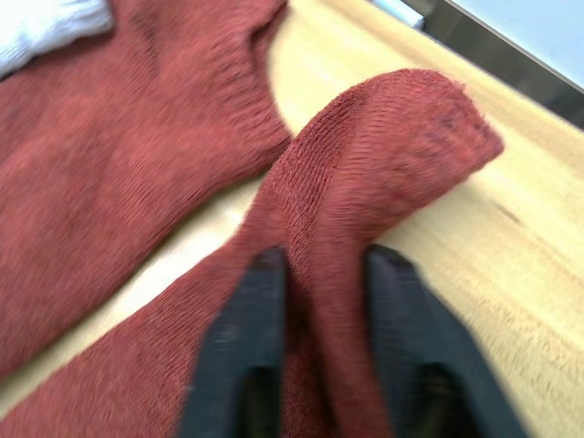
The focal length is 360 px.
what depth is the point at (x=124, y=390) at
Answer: 9.0 centimetres
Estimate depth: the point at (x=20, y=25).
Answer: 14.5 centimetres
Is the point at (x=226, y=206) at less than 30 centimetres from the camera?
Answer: Yep
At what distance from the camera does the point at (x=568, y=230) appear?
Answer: 12.9 centimetres
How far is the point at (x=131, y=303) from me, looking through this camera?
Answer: 11.7 centimetres
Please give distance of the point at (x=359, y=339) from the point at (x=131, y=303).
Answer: 7.7 centimetres
